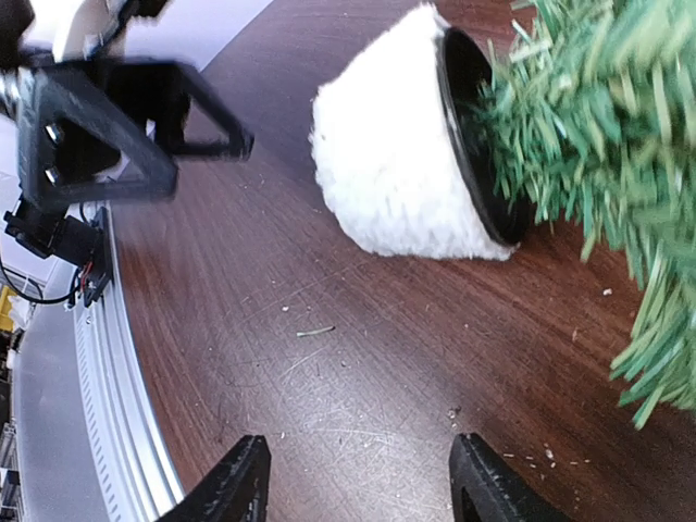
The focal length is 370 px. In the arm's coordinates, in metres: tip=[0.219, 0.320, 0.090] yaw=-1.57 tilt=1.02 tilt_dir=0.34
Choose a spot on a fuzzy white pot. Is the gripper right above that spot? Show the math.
Fuzzy white pot: at (407, 185)
Spot straight below the gripper: (441, 450)
Offset right in the image ≈ 0.022 m, after correcting for the viewing angle (in raw pixels, the point is left of the landing spot)
Offset up in the image ≈ 0.083 m
Image right, in the arm's axes = (cos(yaw), sin(yaw)) = (cos(-1.57), sin(-1.57)) = (0.001, -1.000)
Image up, in the arm's axes = (-sin(yaw), cos(yaw)) = (1.000, 0.001)
Move = offset right × image right + offset up × image up = 0.022 × (0.001, -1.000) + 0.083 × (1.000, 0.001) = (0.083, -0.022) m
New position = tip + move = (0.219, 0.320) + (0.083, -0.022) = (0.302, 0.298) m
Distance to move = √(0.083² + (-0.022)²) = 0.086 m
Lined up (within 0.02 m)? 0.086 ≥ 0.02, so no
